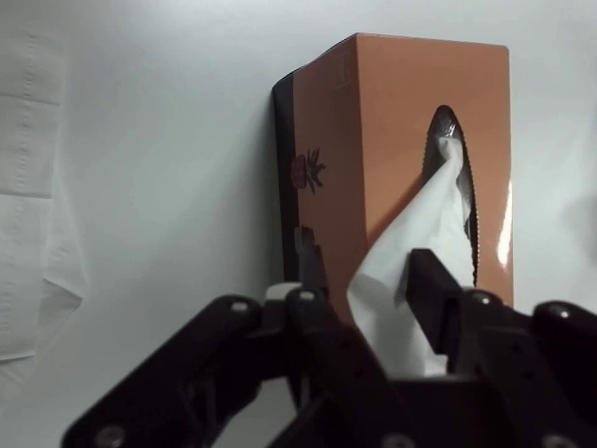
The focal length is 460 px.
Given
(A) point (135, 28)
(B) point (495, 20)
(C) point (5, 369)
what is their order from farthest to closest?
(B) point (495, 20) → (A) point (135, 28) → (C) point (5, 369)

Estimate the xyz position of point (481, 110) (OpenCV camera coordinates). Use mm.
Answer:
(113, -70, 286)

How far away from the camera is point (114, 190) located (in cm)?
31.1

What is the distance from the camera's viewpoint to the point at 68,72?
296 mm

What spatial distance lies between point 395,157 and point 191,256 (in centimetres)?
16.6

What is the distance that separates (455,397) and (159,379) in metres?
0.059

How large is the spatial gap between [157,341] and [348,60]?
23.1 centimetres

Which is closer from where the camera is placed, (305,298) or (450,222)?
(305,298)

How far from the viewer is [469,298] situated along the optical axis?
0.129 m

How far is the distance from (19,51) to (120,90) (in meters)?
0.062

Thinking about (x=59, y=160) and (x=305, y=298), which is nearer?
(x=305, y=298)

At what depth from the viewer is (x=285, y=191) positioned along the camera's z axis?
1.151ft

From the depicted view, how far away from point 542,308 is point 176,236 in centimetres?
25.8

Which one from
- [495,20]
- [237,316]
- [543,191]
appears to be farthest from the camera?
[543,191]

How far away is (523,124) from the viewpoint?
1.561ft

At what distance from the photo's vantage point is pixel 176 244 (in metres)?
0.331

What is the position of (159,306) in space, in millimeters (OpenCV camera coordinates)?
(-101, 60, 328)

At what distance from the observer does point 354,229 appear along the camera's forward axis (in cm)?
26.7

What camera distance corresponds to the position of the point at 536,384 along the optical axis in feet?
0.284

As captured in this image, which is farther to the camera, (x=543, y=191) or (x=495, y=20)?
(x=543, y=191)

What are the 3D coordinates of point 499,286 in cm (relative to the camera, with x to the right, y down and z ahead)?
(13.0, 4.1, 30.0)

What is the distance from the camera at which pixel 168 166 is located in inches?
12.83

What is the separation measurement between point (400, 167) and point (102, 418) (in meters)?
0.216
